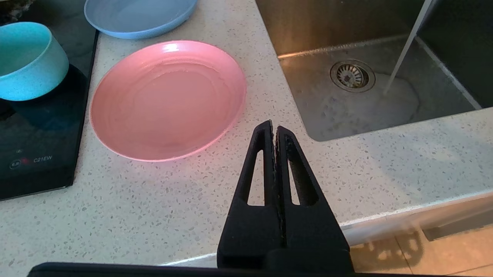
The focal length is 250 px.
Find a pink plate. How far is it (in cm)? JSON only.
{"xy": [167, 99], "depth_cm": 36.7}
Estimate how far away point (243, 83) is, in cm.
33.8
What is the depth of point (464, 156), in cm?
29.2
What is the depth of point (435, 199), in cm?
26.9
